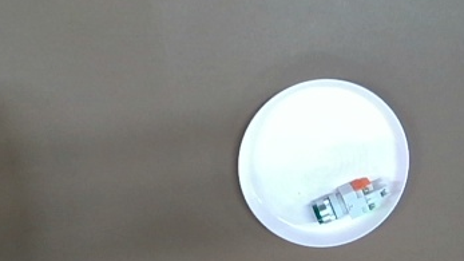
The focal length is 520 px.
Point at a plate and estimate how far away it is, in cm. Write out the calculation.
Pixel: (326, 134)
Endpoints: (238, 163), (408, 163)
Size in the image = 408 - 238 = 170 px
Actual size ~ 18.7 cm
Depth = focal length * actual size / size in the image = 520 * 18.7 / 170 = 57.2 cm
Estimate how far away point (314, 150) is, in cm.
57.4
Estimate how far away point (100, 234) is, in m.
0.61
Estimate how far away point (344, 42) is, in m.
0.55
